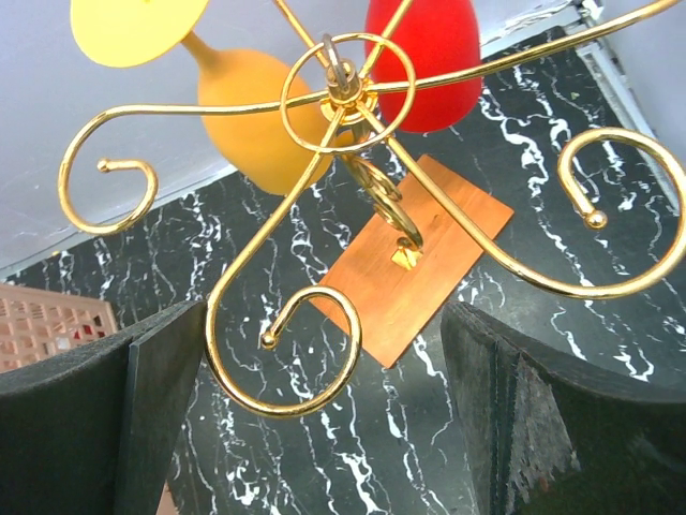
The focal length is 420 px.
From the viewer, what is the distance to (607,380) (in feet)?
0.242

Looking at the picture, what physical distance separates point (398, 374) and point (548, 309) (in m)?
0.169

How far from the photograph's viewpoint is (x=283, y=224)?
0.527m

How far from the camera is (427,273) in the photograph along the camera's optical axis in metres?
0.448

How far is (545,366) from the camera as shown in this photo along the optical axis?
0.083 metres

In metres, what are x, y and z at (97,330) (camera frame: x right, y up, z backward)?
(-0.309, -0.087, -0.523)

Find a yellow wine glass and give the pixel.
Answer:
[258,129]

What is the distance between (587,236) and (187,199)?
1.611 ft

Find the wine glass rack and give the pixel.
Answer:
[343,90]

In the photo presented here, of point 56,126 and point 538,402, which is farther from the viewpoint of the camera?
point 56,126

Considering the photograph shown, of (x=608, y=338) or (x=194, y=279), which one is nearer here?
(x=608, y=338)

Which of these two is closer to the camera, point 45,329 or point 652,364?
point 652,364

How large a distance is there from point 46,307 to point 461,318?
50.4 centimetres

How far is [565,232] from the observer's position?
441mm

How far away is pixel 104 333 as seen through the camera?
53.3 centimetres

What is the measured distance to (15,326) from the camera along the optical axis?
421 mm

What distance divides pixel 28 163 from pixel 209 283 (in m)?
0.248

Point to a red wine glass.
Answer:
(423, 55)

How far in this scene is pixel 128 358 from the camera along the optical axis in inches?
3.71

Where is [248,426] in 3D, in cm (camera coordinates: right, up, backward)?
(-11.0, -18.9, -48.0)
